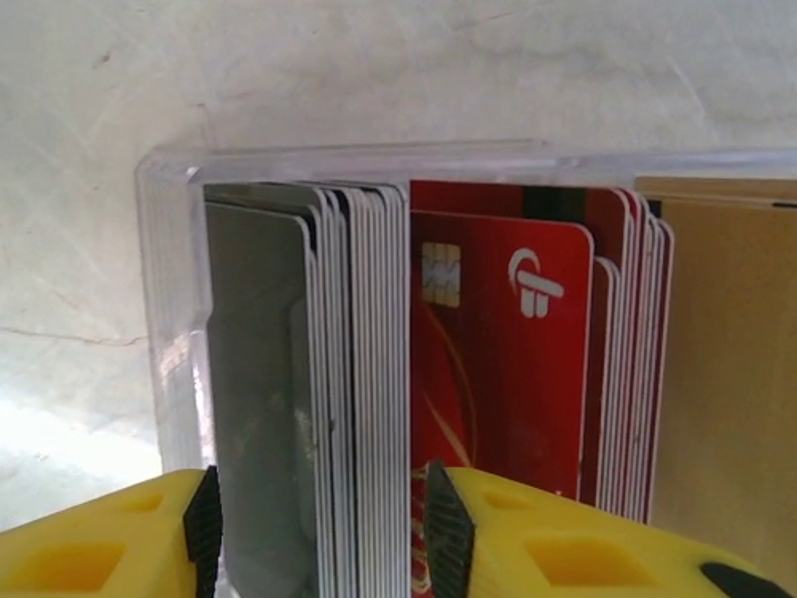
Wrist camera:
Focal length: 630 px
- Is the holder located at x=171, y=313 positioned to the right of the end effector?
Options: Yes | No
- No
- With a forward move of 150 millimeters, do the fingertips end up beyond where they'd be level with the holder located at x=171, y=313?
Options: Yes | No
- Yes
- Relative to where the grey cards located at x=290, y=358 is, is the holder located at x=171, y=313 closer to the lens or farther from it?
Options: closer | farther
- farther
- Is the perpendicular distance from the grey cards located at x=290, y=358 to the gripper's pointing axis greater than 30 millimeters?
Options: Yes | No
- No
